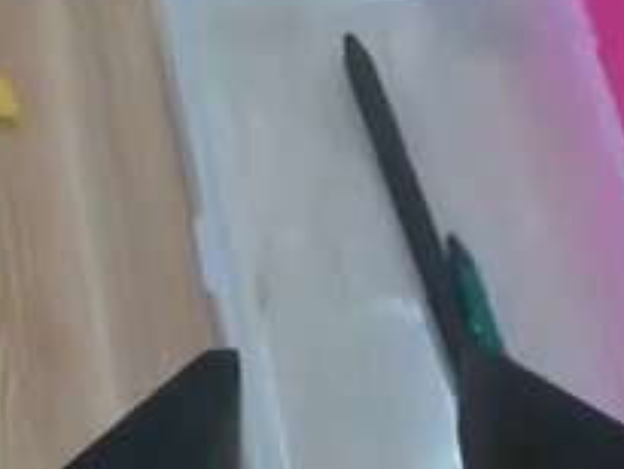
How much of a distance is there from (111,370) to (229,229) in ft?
0.19

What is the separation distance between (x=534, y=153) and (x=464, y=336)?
7.2cm

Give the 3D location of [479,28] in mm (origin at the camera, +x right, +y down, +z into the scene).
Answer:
(60, -74, 360)

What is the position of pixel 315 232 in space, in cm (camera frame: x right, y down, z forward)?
(0.0, -0.1, 32.7)

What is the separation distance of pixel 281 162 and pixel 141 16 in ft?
0.24

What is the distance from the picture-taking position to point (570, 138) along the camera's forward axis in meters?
0.33

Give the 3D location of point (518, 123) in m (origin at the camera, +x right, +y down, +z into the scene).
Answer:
(0.071, -0.039, 0.349)

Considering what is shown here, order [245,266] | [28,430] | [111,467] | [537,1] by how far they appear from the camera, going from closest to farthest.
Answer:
[111,467] < [28,430] < [245,266] < [537,1]

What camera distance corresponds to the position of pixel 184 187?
0.33 metres

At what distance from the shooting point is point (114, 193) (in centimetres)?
32.4

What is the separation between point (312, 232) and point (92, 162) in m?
0.08

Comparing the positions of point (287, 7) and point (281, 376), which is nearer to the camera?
point (281, 376)

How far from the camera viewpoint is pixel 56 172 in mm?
324

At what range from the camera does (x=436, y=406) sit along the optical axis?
0.31 metres

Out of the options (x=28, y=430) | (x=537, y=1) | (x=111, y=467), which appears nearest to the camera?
(x=111, y=467)

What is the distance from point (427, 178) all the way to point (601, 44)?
0.09m

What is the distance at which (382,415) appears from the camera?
1.013 ft

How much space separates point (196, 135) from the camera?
320 mm

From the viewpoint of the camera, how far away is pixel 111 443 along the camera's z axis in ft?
0.26

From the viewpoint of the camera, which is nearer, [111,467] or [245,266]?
[111,467]

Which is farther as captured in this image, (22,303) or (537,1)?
(537,1)

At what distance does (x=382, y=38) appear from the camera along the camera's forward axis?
35.4 centimetres

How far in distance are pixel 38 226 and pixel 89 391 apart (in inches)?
2.23
